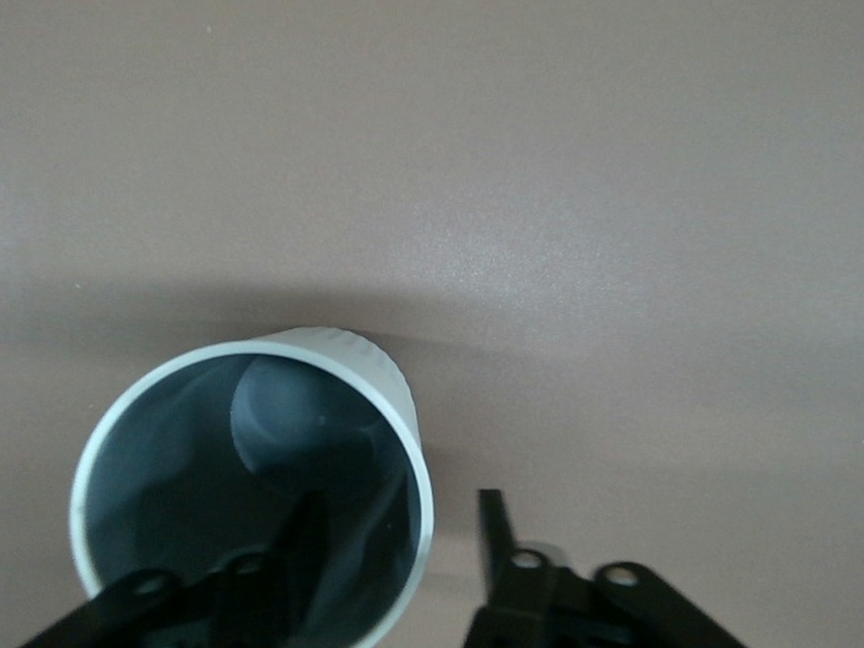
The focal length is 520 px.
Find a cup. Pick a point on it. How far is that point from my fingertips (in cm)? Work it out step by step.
Where the fingertips would meet: pixel (401, 516), depth ≈ 16.4 cm
Cup: pixel (199, 459), depth ≈ 17.5 cm
Forward = object depth - fingertip depth = 17.5 - 16.4 = 1.1 cm
Right of the fingertips ≈ -6.9 cm
Down from the fingertips ≈ -1.5 cm
Total distance = √(forward² + right² + down²) = √(1.1² + (-6.9)² + (-1.5)²) = 7.1 cm
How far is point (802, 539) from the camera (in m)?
0.22
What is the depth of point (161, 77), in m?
0.20
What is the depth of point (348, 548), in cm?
17.2
